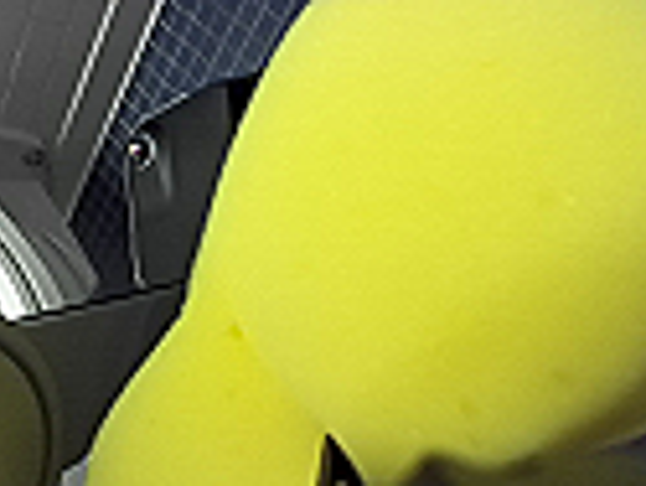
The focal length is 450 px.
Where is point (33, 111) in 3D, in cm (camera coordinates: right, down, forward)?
(-65.6, -29.9, 97.9)

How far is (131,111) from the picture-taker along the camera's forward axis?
107.8cm

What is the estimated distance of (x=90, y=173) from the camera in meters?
1.134

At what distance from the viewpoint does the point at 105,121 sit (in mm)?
1110

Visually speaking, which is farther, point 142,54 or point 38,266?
point 142,54

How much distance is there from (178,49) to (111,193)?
39.0cm

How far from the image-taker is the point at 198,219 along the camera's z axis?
0.653 meters

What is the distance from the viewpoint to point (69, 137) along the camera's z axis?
1066 mm

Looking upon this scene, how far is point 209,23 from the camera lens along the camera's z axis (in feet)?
3.121

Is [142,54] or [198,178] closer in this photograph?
[198,178]

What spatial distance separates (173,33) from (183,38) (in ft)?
0.112

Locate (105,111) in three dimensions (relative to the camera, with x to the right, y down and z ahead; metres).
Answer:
(-0.543, -0.330, 1.094)

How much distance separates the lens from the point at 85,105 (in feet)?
3.446

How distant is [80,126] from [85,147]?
0.057 meters

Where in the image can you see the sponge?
(478, 224)

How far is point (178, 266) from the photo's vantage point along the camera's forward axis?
2.214 feet

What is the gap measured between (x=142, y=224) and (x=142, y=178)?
0.248ft
